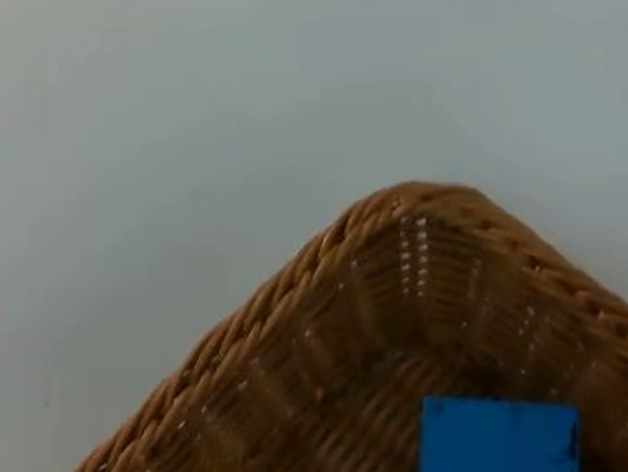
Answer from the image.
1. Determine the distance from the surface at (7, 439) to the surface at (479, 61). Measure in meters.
0.256m
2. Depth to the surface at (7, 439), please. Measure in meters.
0.410m
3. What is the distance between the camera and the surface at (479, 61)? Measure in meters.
0.477m
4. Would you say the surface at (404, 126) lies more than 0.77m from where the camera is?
no
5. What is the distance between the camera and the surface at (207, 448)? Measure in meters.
0.363m
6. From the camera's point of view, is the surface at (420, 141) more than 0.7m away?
no
